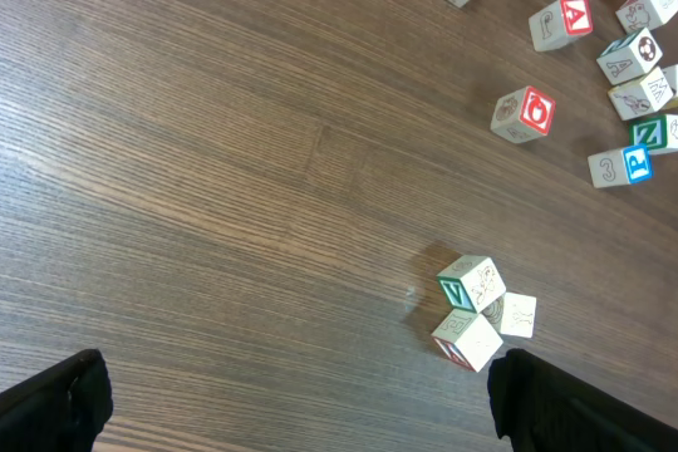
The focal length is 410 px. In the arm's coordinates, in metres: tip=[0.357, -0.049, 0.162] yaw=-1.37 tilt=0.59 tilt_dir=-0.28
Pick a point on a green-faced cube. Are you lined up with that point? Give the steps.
Green-faced cube: pixel (471, 281)
Spot straight below the gripper: (222, 294)
Offset right in the picture ≈ 0.168 m
Offset up in the picture ≈ 0.009 m
Picture right, in the arm's axes = (cos(yaw), sin(yaw)) = (cos(-1.37), sin(-1.37)) = (0.199, -0.980)
Picture up, in the arm's axes = (-sin(yaw), cos(yaw)) = (0.980, 0.199)
Move = offset right · picture right + offset up · picture up = 0.168 · (0.199, -0.980) + 0.009 · (0.980, 0.199) = (0.042, -0.163) m
New position = tip + move = (0.357, -0.049) + (0.042, -0.163) = (0.399, -0.212) m
Distance to move = √(0.042² + (-0.163)²) = 0.168 m
Lined up (within 0.02 m)? 0.168 ≥ 0.02, so no
